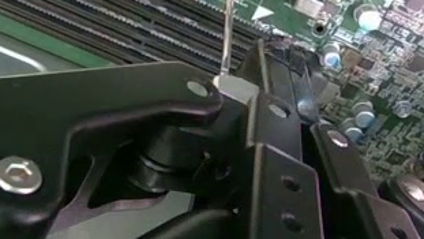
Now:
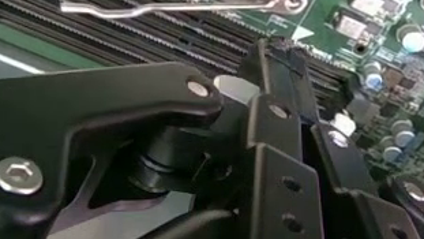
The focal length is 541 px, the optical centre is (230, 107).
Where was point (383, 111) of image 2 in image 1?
[344, 92]
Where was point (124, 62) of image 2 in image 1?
[89, 40]
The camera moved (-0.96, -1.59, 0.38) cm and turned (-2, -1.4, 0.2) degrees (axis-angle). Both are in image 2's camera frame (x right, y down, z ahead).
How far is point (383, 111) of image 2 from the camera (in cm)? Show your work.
In image 1: (344, 92)
Lens distortion: small
With the camera's turn undone = (344, 92) rotated by (2, 1.4, -0.2) degrees = (358, 73)
Shift in y = 73 - 111 = -38 px
Pixels from centre = 73 - 107 = -34 px
Depth = (focal length · move down - pixels from centre · move ahead) / shift = (541 · (-1.59) - (-34) · 0.38) / (-38) = (-860.19 - (-12.92)) / (-38) = -847.27 / (-38) = 22.3 cm
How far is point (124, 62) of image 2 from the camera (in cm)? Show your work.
In image 1: (89, 40)
Lens distortion: small
With the camera's turn undone = (89, 40) rotated by (2, 1.4, -0.2) degrees = (102, 22)
Shift in y = 22 - 62 = -40 px
Pixels from centre = 22 - 107 = -85 px
Depth = (focal length · move down - pixels from centre · move ahead) / shift = (541 · (-1.59) - (-85) · 0.38) / (-40) = (-860.19 - (-32.3)) / (-40) = -827.89 / (-40) = 20.7 cm
